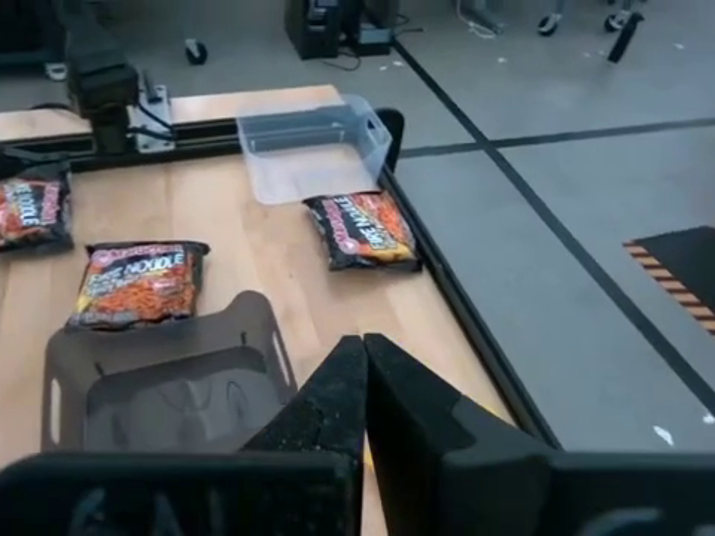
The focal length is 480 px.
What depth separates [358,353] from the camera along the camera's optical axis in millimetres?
92

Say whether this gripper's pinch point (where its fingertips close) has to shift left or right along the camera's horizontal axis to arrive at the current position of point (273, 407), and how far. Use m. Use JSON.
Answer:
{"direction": "left", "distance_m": 0.082}

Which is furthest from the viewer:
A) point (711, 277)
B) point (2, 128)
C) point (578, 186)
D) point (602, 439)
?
point (578, 186)

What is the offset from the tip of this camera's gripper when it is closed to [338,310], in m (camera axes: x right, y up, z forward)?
(-0.022, -0.029, 0.441)

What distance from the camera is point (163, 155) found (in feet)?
2.244

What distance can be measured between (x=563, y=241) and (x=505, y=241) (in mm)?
244

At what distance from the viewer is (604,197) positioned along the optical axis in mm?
2236

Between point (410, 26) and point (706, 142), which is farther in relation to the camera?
point (410, 26)

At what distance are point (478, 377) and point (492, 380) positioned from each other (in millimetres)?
14

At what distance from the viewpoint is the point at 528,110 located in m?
2.701

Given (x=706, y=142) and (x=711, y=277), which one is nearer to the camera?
(x=711, y=277)

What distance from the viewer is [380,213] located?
0.619 metres

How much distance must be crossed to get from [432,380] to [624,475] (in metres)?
0.046

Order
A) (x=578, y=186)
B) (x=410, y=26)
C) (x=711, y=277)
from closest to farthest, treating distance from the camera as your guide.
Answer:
(x=711, y=277) < (x=578, y=186) < (x=410, y=26)

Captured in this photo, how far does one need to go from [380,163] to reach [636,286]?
1565 mm

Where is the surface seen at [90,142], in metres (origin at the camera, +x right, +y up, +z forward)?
(-0.395, 0.186, 0.672)

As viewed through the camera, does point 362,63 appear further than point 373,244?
Yes

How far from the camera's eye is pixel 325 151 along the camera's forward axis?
0.757 meters

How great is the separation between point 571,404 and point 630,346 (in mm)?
358

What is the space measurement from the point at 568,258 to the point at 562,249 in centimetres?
4.7

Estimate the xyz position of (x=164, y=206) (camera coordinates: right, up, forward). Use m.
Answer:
(-0.262, 0.084, 0.630)

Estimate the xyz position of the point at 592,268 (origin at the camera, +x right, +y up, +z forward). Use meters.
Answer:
(0.886, -0.003, 1.909)

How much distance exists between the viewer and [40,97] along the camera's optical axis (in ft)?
7.212

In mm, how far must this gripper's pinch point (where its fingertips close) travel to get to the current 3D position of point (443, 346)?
441

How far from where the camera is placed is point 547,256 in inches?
75.68

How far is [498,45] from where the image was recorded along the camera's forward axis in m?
3.268

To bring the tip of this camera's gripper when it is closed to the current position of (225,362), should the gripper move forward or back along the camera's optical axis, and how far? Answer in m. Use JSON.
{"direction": "forward", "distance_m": 0.373}
